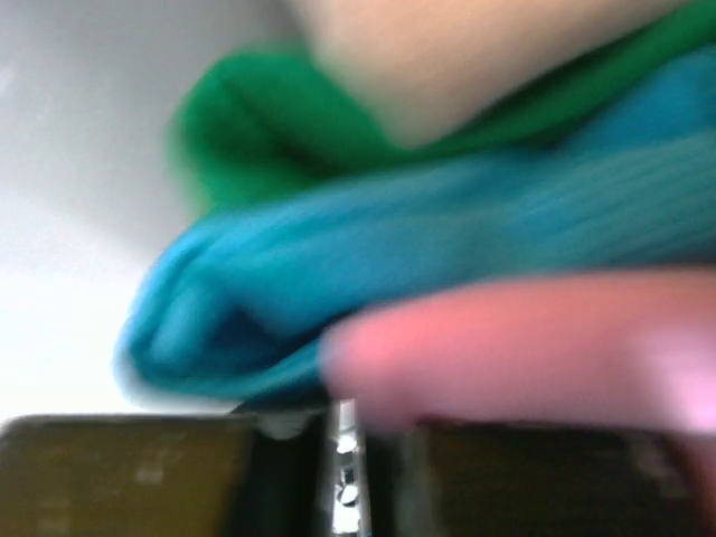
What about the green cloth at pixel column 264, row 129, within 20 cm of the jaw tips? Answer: yes
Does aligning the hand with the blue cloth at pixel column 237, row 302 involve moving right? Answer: no
